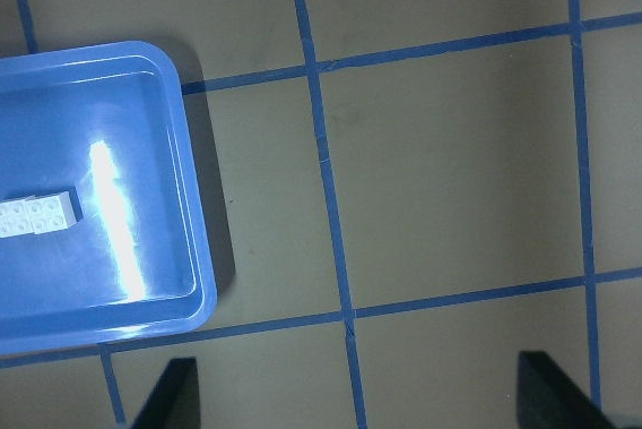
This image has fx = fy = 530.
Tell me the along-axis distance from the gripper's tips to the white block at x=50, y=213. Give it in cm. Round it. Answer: 32
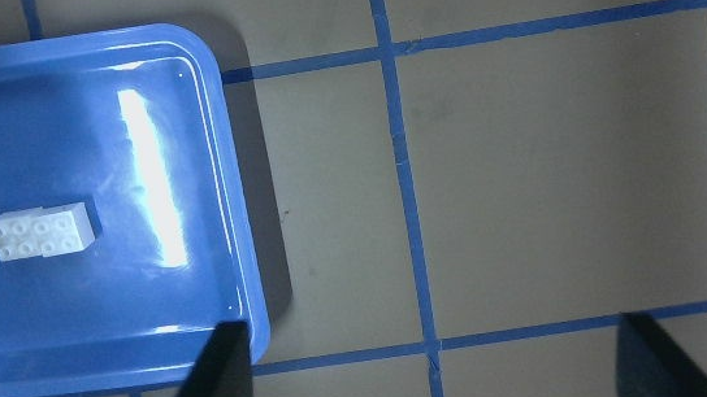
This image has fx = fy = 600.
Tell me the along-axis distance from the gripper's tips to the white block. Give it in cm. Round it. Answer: 28
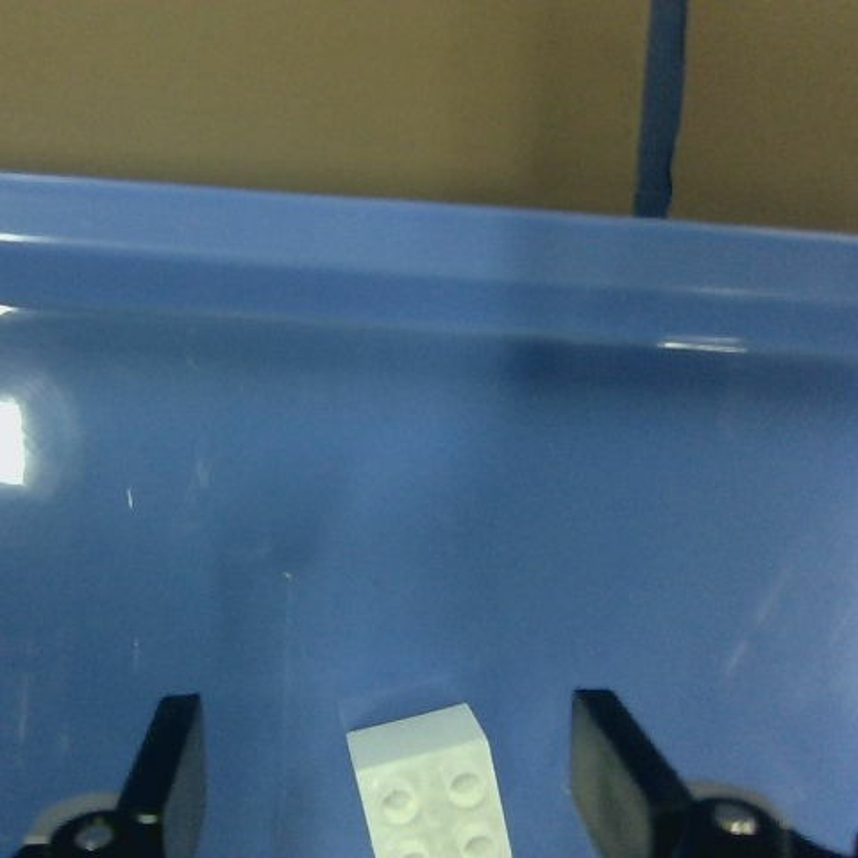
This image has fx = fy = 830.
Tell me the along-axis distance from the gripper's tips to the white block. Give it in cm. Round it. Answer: 3
